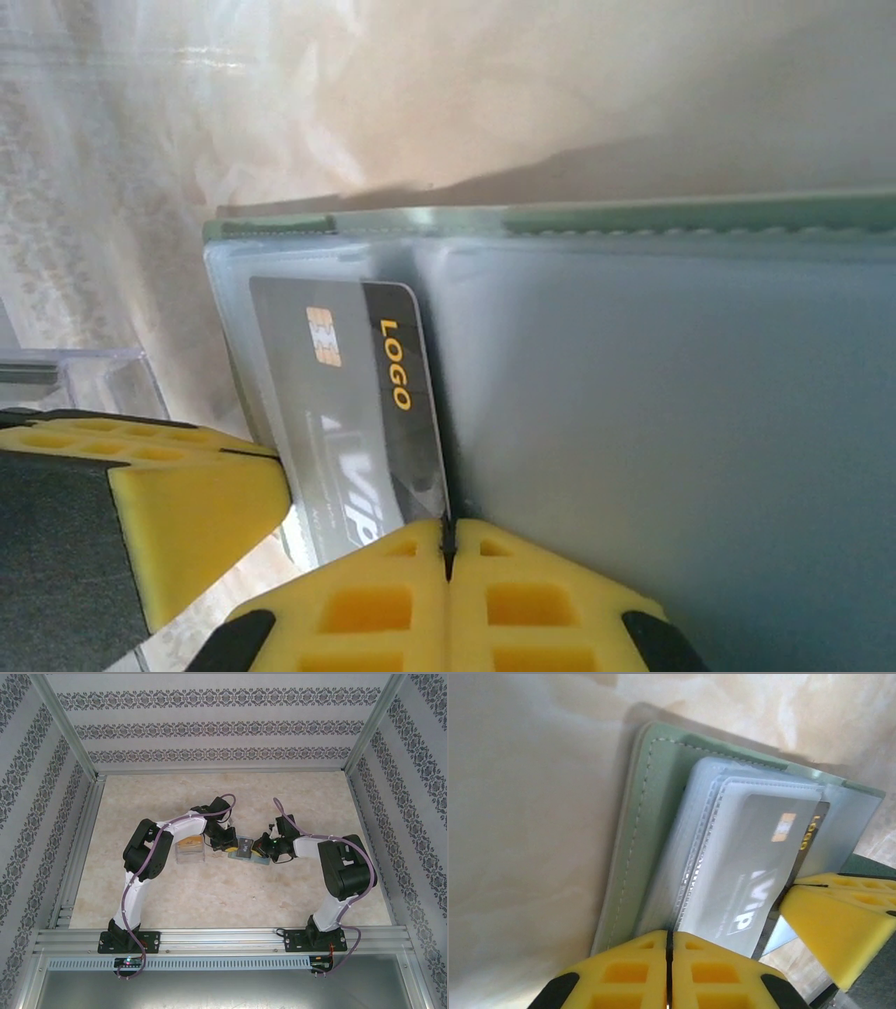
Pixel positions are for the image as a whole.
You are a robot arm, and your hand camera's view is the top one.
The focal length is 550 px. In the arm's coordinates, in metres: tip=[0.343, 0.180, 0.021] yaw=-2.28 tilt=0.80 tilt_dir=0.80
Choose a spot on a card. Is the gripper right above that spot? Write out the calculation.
Card: at (350, 406)
Spot straight below the gripper: (493, 520)
Error right in the picture ~ -0.028 m
Error up in the picture ~ 0.017 m
Picture right, in the arm's axes = (cos(yaw), sin(yaw)) = (cos(-2.28), sin(-2.28)) = (-0.651, -0.759)
Picture up, in the arm's axes = (-sin(yaw), cos(yaw)) = (0.759, -0.651)
Move = error right * picture right + error up * picture up = -0.028 * (-0.651, -0.759) + 0.017 * (0.759, -0.651) = (0.031, 0.010) m
Goal = tip + move = (0.343, 0.180) + (0.031, 0.010) = (0.374, 0.190) m
Distance to move = sqrt(0.031**2 + 0.010**2) = 0.033 m
Lined up (within 0.02 m)? 0.033 >= 0.02, so no
